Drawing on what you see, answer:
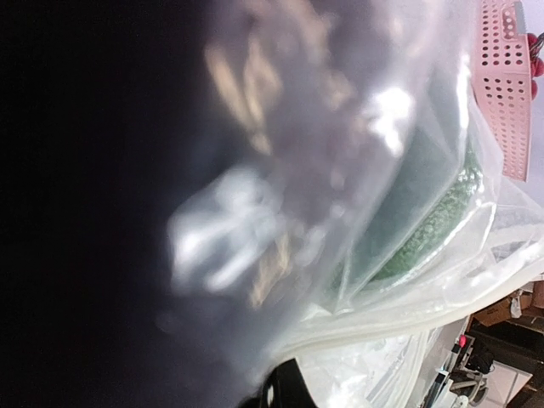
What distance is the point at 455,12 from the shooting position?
240 millimetres

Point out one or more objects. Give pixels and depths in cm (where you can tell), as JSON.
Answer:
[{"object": "dark mass", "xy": [76, 204]}, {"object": "zip-top bag", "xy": [280, 195]}, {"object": "pink lattice basket", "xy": [503, 93], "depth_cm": 26.7}]

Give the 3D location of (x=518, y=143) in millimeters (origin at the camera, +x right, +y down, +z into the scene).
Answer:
(378, -86, 322)

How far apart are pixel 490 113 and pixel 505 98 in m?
0.04

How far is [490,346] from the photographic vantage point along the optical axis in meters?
2.46

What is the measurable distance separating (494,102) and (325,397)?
0.39 meters

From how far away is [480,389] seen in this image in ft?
4.86

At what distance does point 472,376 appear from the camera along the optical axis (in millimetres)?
1629

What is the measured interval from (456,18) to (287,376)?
0.38 metres

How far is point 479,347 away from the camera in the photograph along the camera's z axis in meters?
2.46

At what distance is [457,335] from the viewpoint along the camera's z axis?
0.66 meters

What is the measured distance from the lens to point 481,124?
32.7 cm

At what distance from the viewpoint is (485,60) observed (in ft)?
0.86

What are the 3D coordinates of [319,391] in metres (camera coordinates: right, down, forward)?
(0.033, 0.128, 0.164)
